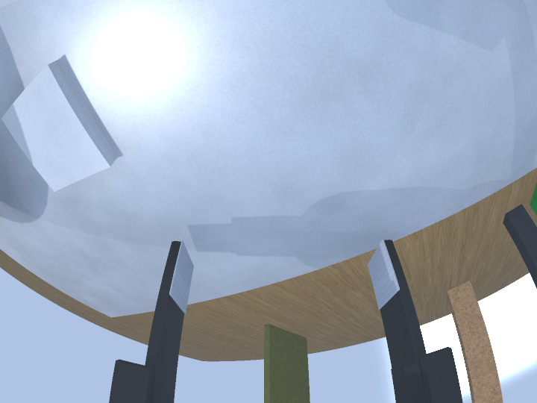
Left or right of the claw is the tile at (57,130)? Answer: Left.
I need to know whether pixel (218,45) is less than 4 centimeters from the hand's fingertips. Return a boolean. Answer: False
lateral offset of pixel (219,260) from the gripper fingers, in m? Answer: Left 0.036 meters.
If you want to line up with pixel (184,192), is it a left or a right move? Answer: Left.
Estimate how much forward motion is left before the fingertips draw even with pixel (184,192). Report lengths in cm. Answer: 0.9 centimeters.
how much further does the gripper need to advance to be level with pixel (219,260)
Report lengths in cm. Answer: 0.9 centimeters.
